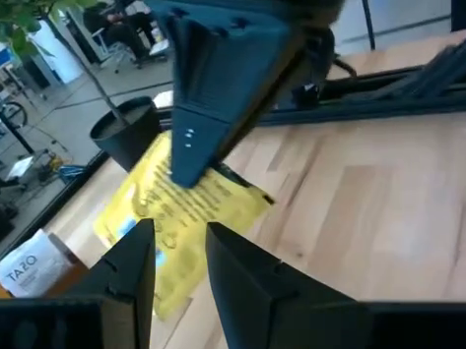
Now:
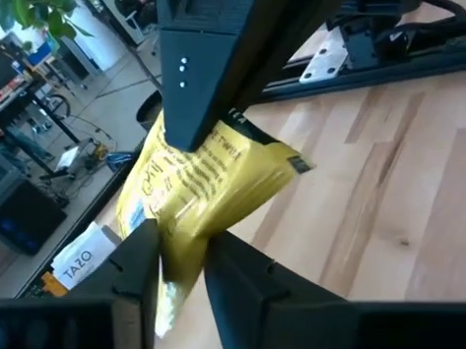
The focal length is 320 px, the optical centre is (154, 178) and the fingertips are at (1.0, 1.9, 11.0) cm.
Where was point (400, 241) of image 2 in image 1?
[296, 253]
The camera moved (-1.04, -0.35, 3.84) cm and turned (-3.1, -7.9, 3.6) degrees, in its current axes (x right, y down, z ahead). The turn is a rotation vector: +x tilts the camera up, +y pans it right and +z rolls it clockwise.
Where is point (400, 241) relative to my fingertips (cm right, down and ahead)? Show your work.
Match in image 1: (296, 253)
Lens distortion: small
With the camera's turn undone = (296, 253) rotated by (3.1, 7.9, -3.6) degrees = (355, 229)
Parallax in x = 355 - 400 = -45 px
Pixels from centre = 355 - 154 = 201 px
Depth = (focal length * move right - pixels from centre * move ahead) / parallax = (320 * (-1.04) - 201 * 3.84) / (-45) = (-332.8 - 771.84) / (-45) = -1104.64 / (-45) = 24.5 cm
Right of the camera ~ 19.1 cm
Down from the camera ~ 4.8 cm
Offset = (right, down, depth) - fingertips = (19.1, 4.8, 24.5) - (1.0, 1.9, 11.0) = (18.1, 2.9, 13.5) cm
Between the fingers? no
